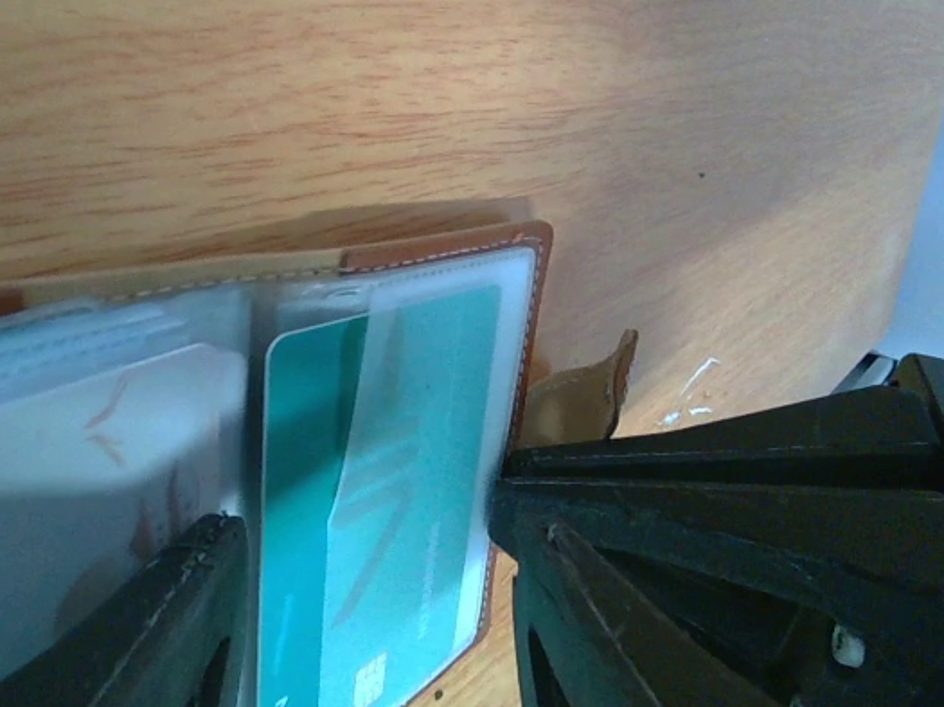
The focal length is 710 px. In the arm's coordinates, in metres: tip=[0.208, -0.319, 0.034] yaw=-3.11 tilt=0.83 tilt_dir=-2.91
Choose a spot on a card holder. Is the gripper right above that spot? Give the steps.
Card holder: pixel (4, 459)
Spot straight below the gripper: (299, 505)
Gap right in the image ≈ -0.038 m
Gap up in the image ≈ 0.022 m
Image right, in the arm's axes = (cos(yaw), sin(yaw)) = (cos(-3.11), sin(-3.11)) = (-1.000, -0.032)
Image up, in the arm's axes = (-sin(yaw), cos(yaw)) = (0.032, -1.000)
Move = gap right · image right + gap up · image up = -0.038 · (-1.000, -0.032) + 0.022 · (0.032, -1.000) = (0.039, -0.021) m
New position = tip + move = (0.208, -0.319) + (0.039, -0.021) = (0.247, -0.340) m
Length of the move = √(0.039² + (-0.021)²) = 0.044 m
Lined up (within 0.02 m)? 0.044 ≥ 0.02, so no
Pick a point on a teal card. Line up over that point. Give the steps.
Teal card: pixel (378, 396)
Spot straight below the gripper: (299, 505)
Gap right in the image ≈ 0.016 m
Gap up in the image ≈ 0.012 m
Image right, in the arm's axes = (cos(yaw), sin(yaw)) = (cos(-3.11), sin(-3.11)) = (-1.000, -0.032)
Image up, in the arm's axes = (-sin(yaw), cos(yaw)) = (0.032, -1.000)
Move = gap right · image right + gap up · image up = 0.016 · (-1.000, -0.032) + 0.012 · (0.032, -1.000) = (-0.016, -0.013) m
New position = tip + move = (0.208, -0.319) + (-0.016, -0.013) = (0.192, -0.332) m
Length of the move = √((-0.016)² + (-0.013)²) = 0.021 m
Lined up to begin with (within 0.02 m)? 0.021 ≥ 0.02, so no
